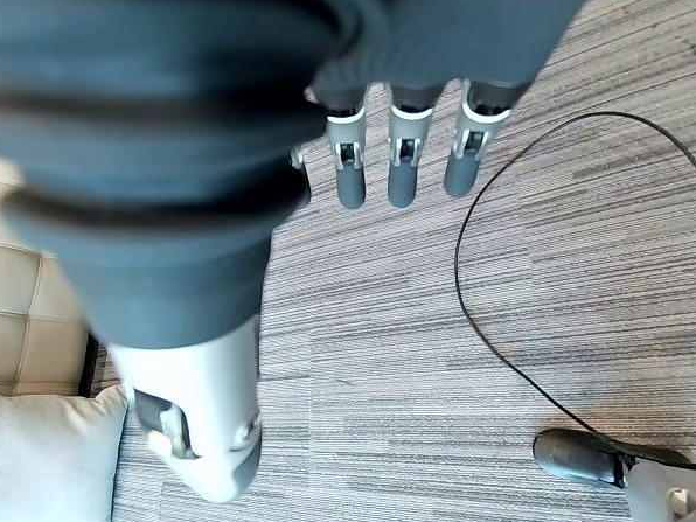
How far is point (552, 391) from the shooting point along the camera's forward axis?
0.552m

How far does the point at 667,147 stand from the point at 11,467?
1.405 m

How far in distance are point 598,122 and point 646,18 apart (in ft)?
0.600

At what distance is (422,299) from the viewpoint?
67.5cm

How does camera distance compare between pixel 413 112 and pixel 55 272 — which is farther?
pixel 55 272

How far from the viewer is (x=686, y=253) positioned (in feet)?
1.678

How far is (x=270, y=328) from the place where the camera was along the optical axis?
832 millimetres

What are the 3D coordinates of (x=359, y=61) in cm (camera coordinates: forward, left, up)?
(6.2, -0.2, 3.3)

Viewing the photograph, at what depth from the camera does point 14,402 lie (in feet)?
2.783

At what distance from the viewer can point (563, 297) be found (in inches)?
22.42

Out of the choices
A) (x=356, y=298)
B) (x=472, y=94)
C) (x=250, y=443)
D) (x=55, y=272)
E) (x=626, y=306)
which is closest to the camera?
(x=250, y=443)

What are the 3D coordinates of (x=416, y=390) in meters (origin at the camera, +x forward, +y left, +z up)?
(0.645, -0.122, -0.231)

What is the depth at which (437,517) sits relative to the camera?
58.5cm

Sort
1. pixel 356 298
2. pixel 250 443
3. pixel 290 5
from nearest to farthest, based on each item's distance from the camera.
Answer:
pixel 290 5 → pixel 250 443 → pixel 356 298

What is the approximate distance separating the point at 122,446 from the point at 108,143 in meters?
1.237

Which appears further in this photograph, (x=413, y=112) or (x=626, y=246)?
(x=626, y=246)

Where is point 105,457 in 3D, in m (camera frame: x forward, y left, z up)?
(0.935, 0.653, -0.530)

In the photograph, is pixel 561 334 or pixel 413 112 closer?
pixel 413 112

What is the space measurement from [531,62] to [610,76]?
0.698 meters

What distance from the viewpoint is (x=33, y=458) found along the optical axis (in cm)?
81.2

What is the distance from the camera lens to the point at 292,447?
2.397 ft

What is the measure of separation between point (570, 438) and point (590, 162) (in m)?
0.414

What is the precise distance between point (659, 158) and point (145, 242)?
70.4 cm
